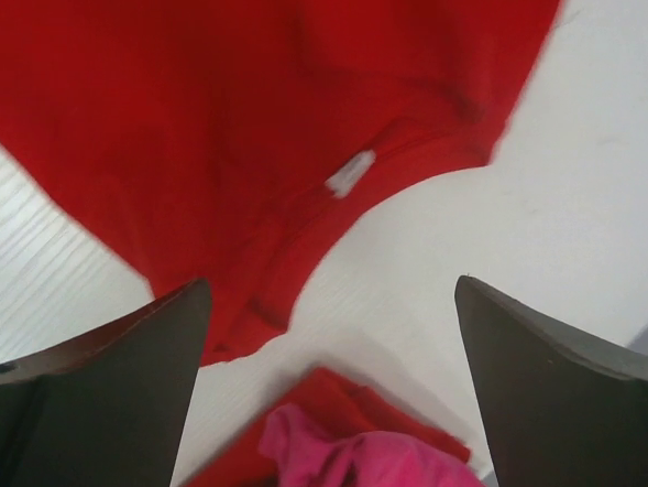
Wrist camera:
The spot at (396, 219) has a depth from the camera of twenty-five centimetres.
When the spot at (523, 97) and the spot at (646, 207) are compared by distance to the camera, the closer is the spot at (523, 97).
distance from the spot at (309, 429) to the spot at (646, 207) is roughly thirty centimetres
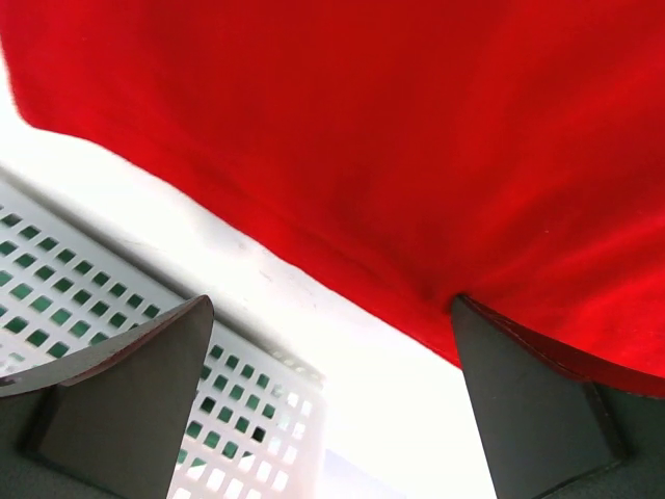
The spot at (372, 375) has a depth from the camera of twenty-four centimetres.
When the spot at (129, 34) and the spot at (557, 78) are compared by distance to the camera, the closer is the spot at (557, 78).
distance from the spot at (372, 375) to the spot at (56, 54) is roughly twenty-one centimetres
